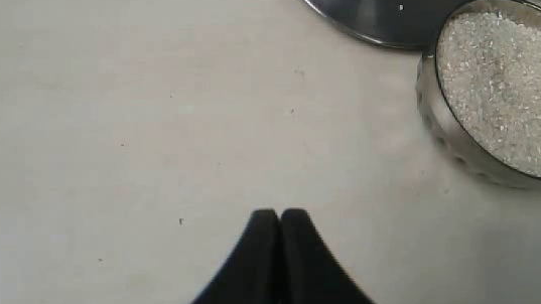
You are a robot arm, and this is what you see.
how far do the fingers have to go forward to get to the bowl seen at column 472, row 157
[centimeters]
18.8 cm
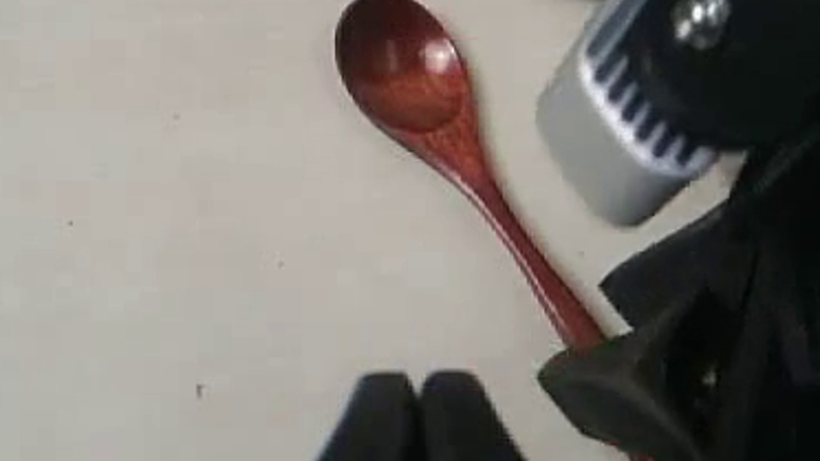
how far do the fingers have to go forward to get to the spoon seen at column 400, row 62
[centimeters]
24.6 cm
